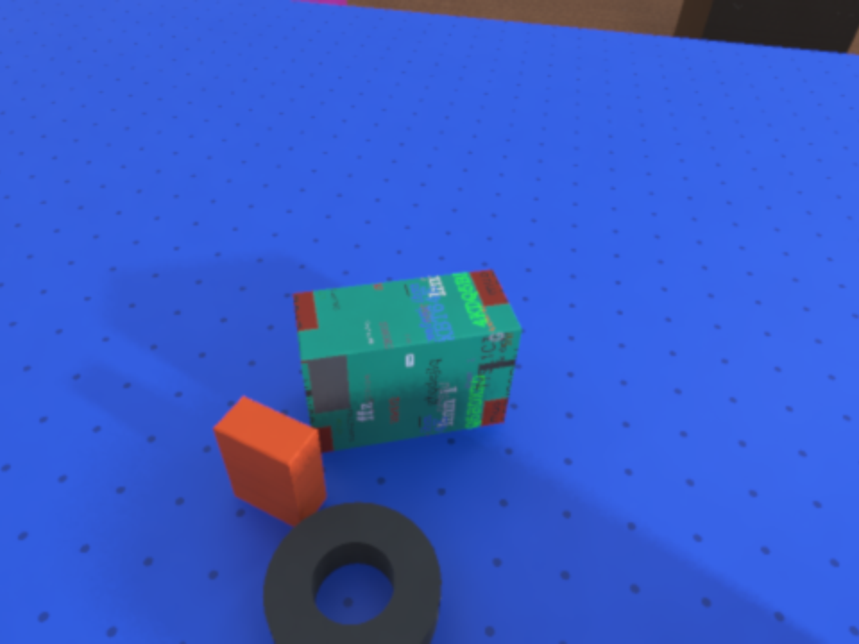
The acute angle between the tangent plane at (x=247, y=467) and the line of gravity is 0 deg.
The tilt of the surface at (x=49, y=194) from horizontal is 0 deg.
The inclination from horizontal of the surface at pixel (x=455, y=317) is 0 deg.
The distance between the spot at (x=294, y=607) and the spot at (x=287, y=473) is 4.9 centimeters.
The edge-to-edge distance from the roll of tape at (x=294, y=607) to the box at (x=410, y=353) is 3.9 centimeters.
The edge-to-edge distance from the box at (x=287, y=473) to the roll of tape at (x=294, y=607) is 0.5 centimeters.
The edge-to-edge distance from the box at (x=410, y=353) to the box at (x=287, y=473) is 1.7 centimeters.
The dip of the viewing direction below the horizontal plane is 44 deg.
